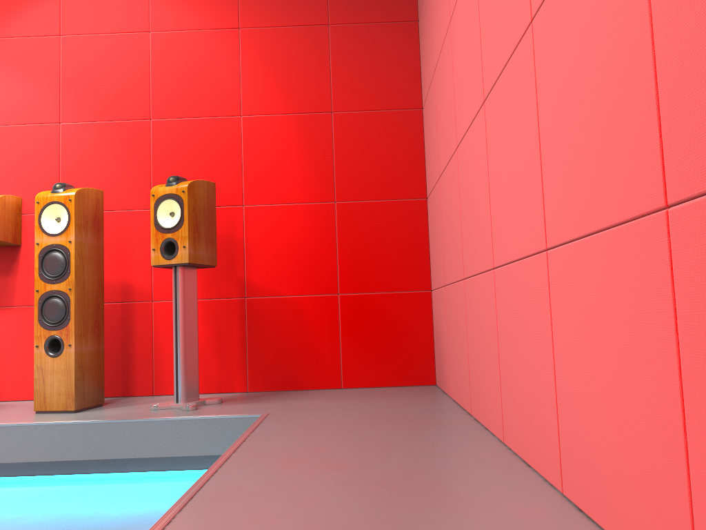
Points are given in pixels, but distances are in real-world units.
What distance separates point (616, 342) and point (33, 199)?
3243 mm

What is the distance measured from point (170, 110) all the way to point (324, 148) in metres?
0.88

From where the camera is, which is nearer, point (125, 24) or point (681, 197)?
point (681, 197)

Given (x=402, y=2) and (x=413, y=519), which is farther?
(x=402, y=2)

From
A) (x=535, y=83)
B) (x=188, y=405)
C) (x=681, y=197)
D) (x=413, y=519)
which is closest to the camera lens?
(x=681, y=197)

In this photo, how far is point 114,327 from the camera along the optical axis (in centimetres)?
327

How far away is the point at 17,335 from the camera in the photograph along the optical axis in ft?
10.7

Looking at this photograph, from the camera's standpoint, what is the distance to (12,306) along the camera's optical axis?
3.29 m

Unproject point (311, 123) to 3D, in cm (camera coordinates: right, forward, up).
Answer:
(-23, 336, 77)

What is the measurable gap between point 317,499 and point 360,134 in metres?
2.40

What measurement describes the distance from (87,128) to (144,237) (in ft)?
2.25

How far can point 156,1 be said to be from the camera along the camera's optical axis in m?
3.42

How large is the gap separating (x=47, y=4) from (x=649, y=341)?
3688mm

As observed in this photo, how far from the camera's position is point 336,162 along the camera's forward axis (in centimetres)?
334

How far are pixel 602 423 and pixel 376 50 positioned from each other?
2.79 metres

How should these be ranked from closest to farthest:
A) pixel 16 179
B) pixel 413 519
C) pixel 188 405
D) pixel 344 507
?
pixel 413 519 → pixel 344 507 → pixel 188 405 → pixel 16 179

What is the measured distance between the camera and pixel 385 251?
329 centimetres

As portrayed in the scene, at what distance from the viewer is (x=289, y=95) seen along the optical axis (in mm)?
3372

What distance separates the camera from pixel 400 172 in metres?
3.33

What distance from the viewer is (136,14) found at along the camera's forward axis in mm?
3418

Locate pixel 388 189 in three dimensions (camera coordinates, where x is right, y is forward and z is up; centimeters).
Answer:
(19, 332, 41)

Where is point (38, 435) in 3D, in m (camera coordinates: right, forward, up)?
(-1.26, 2.45, -0.68)
